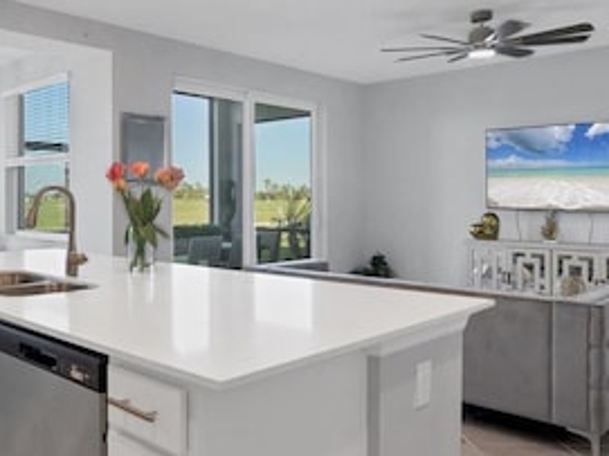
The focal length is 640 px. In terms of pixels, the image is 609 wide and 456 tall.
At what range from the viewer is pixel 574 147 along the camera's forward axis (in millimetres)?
6663

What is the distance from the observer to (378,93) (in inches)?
311

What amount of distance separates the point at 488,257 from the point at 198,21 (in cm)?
381

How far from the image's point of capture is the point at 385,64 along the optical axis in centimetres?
680

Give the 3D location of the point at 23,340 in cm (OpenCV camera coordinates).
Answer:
(-79, 32, 171)

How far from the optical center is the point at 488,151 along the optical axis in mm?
7105

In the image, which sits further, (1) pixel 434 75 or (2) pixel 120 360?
(1) pixel 434 75

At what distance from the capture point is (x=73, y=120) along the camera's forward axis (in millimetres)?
5276

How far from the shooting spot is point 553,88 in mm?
6794

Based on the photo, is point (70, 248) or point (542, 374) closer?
point (70, 248)

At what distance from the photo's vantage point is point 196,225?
612cm

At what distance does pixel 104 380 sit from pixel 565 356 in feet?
8.23

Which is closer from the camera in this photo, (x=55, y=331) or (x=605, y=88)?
(x=55, y=331)

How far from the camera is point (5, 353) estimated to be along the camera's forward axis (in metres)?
1.78

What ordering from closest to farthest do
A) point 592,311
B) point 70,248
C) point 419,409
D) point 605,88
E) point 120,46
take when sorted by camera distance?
point 419,409
point 70,248
point 592,311
point 120,46
point 605,88

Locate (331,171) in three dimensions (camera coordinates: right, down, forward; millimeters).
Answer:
(245, -656, 7506)

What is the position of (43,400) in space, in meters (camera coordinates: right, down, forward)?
(-0.70, 0.47, 1.65)

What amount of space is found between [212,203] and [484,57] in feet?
8.90

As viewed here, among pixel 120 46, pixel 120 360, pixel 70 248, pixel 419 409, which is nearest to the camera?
pixel 120 360

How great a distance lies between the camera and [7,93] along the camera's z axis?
625cm

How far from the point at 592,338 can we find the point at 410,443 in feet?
5.60

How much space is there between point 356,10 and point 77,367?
156 inches

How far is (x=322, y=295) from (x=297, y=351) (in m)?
0.80
